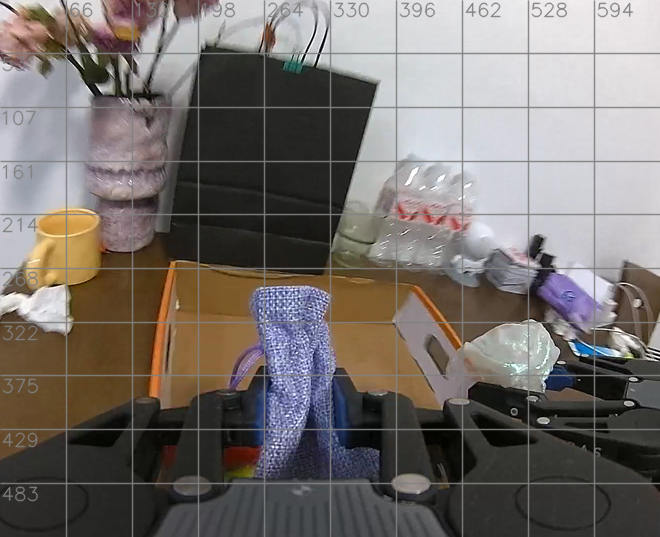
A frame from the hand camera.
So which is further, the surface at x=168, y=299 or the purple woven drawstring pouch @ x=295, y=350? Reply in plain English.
The surface at x=168, y=299 is deeper.

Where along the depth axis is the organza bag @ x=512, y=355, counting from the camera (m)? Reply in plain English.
Its depth is about 0.215 m.

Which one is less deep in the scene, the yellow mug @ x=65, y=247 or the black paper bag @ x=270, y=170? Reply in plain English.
That's the yellow mug.

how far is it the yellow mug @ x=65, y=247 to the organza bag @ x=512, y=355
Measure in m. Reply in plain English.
They're about 0.496 m apart.

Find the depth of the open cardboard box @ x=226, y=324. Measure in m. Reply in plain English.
0.450 m or so.

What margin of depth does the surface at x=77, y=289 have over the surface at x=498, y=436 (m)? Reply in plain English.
0.339 m.

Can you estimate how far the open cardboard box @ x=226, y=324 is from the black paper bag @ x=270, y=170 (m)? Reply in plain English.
That's roughly 0.229 m.

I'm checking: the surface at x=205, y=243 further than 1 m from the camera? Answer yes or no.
no

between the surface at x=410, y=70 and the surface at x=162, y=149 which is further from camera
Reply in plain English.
The more distant is the surface at x=410, y=70.

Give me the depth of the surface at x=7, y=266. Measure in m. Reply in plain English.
Maybe 0.570 m.

